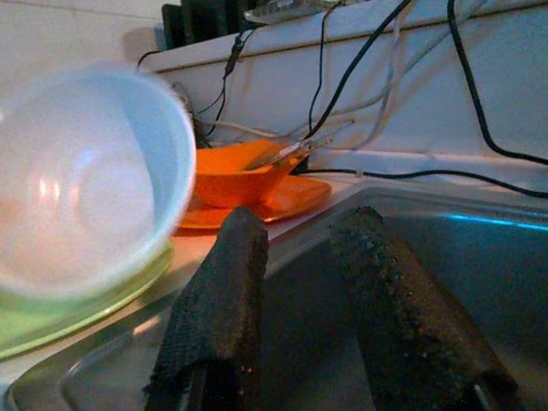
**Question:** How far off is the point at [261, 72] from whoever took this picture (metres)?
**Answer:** The point at [261, 72] sits about 0.591 metres away.

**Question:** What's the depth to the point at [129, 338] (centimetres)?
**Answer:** I'd say 21.6 centimetres.

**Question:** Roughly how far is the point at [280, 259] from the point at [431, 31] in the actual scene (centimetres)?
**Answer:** ~32.8 centimetres

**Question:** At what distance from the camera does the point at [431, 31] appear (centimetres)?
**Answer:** I'd say 40.1 centimetres.

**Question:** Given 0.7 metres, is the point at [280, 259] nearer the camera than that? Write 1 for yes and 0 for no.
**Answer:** 1

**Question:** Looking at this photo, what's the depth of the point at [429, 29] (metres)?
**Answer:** Depth: 0.403 metres.

